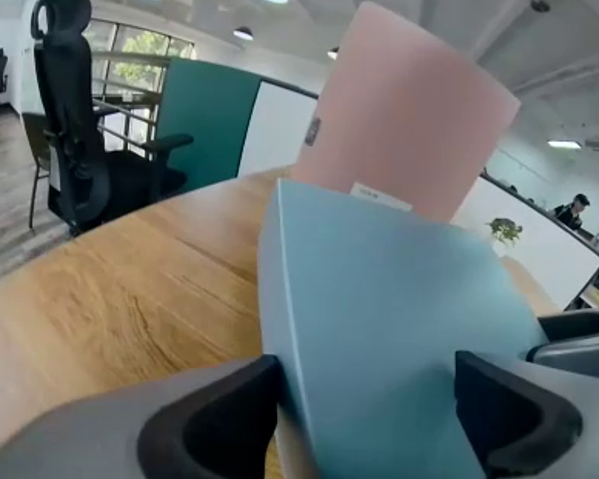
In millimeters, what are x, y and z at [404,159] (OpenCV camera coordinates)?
(124, -101, 256)

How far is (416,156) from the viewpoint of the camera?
0.251m

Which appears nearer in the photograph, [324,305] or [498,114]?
[324,305]

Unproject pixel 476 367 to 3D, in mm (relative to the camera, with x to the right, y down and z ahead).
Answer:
(73, 57, 73)

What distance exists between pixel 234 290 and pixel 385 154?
0.754ft

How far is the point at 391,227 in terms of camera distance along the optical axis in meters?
0.150

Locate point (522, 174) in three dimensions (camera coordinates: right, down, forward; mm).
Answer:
(5229, -1648, 3800)

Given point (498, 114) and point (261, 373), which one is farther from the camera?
point (498, 114)

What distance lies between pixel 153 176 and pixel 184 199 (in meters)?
0.713

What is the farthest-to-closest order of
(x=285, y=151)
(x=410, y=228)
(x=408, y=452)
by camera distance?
1. (x=285, y=151)
2. (x=410, y=228)
3. (x=408, y=452)

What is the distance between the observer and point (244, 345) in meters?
0.194

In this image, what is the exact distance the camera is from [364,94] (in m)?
0.227

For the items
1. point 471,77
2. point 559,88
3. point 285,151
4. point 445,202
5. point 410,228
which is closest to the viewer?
point 410,228

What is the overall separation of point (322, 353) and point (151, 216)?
303 millimetres

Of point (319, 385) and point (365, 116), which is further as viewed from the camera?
point (365, 116)

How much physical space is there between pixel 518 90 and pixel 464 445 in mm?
6303

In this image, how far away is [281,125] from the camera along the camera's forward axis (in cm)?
92.2

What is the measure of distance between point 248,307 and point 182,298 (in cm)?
6.3

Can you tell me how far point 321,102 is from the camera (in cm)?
24.6

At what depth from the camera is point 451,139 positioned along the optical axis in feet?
0.756

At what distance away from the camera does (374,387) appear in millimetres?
89

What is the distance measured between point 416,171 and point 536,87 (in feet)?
18.092

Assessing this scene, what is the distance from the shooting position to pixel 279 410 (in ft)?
0.331
